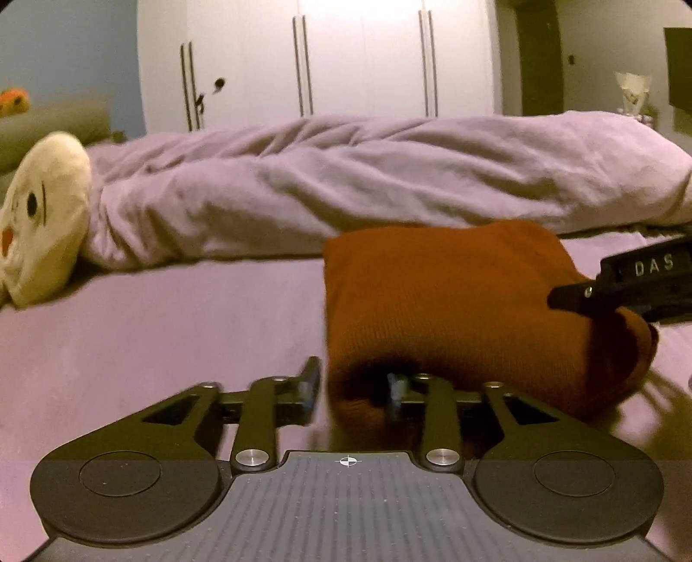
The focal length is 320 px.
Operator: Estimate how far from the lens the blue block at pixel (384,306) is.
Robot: I don't see a blue block.
Operator: Distance of the lilac bed sheet at pixel (152,337) from the lens?
Robot: About 10.4 inches from the camera.
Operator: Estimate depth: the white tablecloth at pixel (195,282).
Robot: There isn't a white tablecloth in this view.
Operator: Do you see a rumpled lilac duvet anywhere? Reply YES or NO.
Robot: YES
